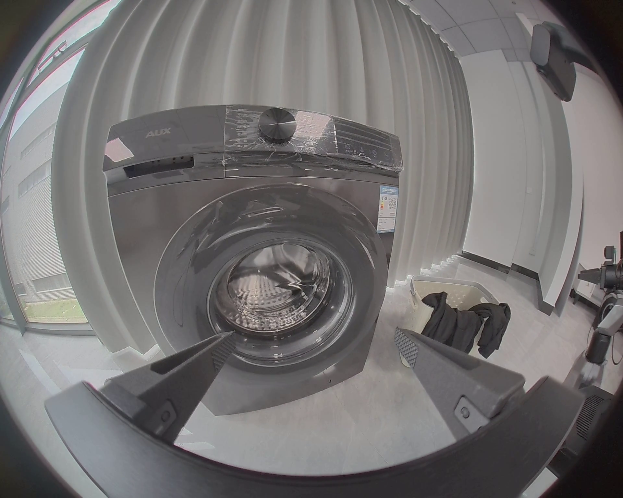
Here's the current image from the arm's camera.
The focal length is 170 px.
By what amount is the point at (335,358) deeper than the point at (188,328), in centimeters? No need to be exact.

16 centimeters

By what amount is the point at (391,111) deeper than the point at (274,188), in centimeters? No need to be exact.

51 centimeters

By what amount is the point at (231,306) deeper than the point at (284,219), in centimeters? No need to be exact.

12 centimeters

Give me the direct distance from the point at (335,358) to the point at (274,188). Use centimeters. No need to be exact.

43 centimeters

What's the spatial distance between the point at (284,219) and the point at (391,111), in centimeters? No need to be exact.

103 centimeters

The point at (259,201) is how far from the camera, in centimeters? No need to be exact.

23 centimeters

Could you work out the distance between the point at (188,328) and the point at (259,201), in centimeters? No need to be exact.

25 centimeters

